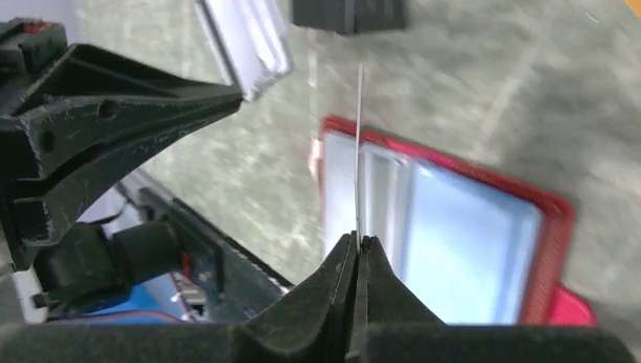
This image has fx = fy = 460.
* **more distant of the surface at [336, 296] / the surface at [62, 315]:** The surface at [62, 315]
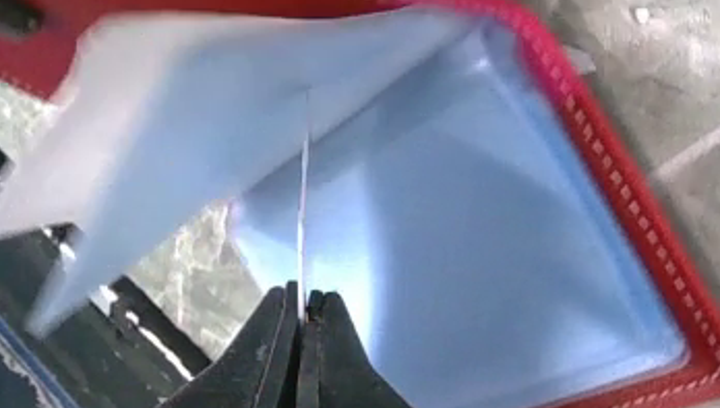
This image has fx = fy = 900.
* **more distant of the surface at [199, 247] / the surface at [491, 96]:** The surface at [199, 247]
